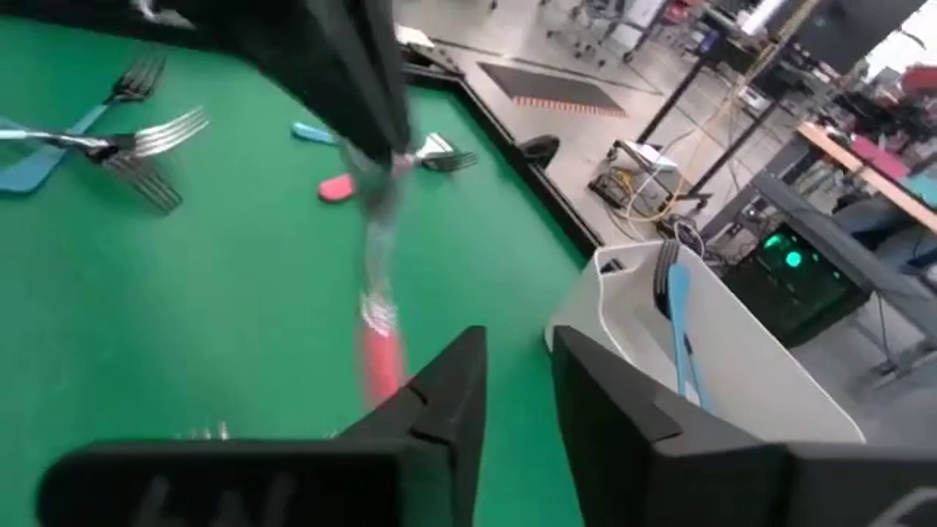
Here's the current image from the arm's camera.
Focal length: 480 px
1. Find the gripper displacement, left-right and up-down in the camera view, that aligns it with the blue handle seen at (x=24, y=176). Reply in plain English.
263 mm left and 11 mm up in the gripper's frame.
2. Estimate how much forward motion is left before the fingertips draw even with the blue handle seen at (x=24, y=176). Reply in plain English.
168 mm forward.
